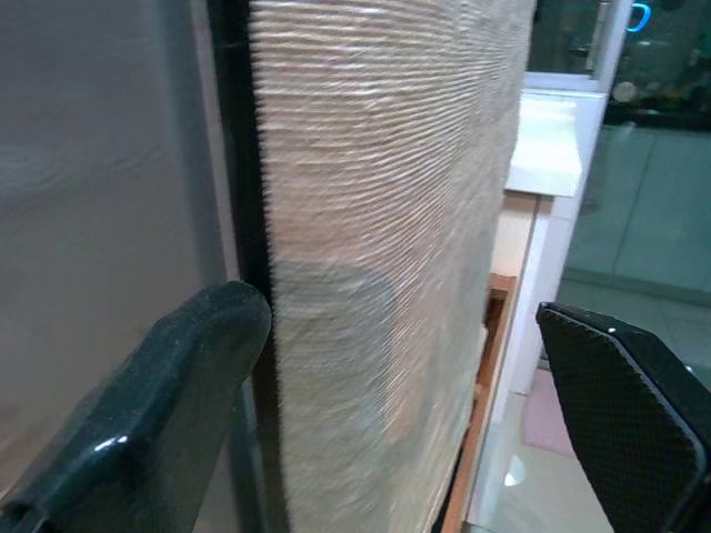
Q: Camera distance of the surface at (x=416, y=499)?
[a] 0.217 meters
[b] 0.786 meters
[c] 1.495 meters
[d] 0.413 meters
A: a
Q: Tell me the distance from the viewpoint to the surface at (x=456, y=233).
[a] 0.071 meters
[b] 0.111 meters
[c] 0.174 meters
[d] 0.271 meters
A: c
Q: Is the surface at (x=412, y=24) more in the foreground than the surface at (x=661, y=448)?
[a] No
[b] Yes
A: a
Q: So how far away from us is the surface at (x=560, y=305) in this picture?
[a] 0.334 meters
[b] 0.097 meters
[c] 0.180 meters
[d] 0.052 meters
A: b
Q: depth of the surface at (x=173, y=489)
[a] 0.093 meters
[b] 0.064 meters
A: b
Q: What's the range from the camera to the surface at (x=396, y=213)?
[a] 0.053 meters
[b] 0.026 meters
[c] 0.109 meters
A: c
